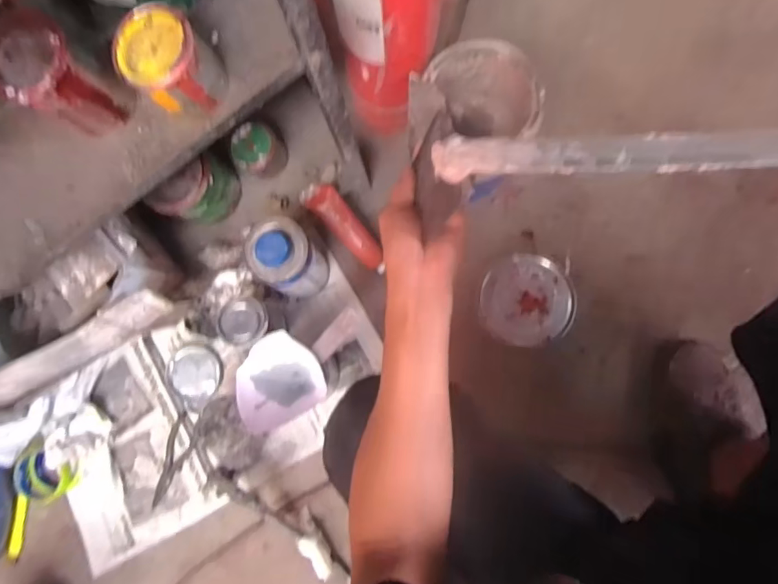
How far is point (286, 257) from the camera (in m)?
0.68
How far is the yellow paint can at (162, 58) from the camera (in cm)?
46.2
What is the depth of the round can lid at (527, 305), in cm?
78.2
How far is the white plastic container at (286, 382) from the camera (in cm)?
67.8
